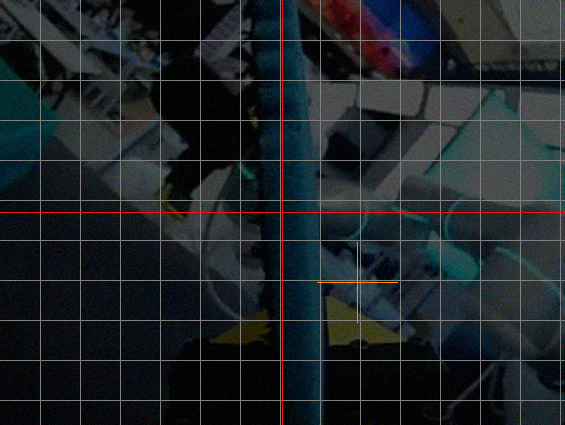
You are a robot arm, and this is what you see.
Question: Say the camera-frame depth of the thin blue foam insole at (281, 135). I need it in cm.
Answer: 6 centimetres.

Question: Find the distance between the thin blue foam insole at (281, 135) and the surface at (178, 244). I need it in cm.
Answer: 106 centimetres.

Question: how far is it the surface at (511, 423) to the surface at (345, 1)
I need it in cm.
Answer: 665 centimetres.

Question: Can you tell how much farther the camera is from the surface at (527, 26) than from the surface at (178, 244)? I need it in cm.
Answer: 371 centimetres.

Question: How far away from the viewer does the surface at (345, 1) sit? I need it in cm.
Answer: 600 centimetres.

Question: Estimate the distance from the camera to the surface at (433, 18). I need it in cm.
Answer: 586 centimetres.

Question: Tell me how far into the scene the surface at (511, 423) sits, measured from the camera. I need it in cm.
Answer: 57 centimetres.

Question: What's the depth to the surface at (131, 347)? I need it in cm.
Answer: 58 centimetres.

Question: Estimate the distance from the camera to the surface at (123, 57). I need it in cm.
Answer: 358 centimetres.

